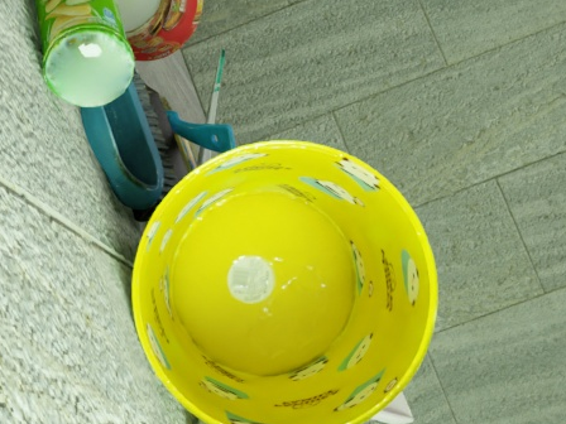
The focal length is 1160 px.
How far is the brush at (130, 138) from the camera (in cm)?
101.3
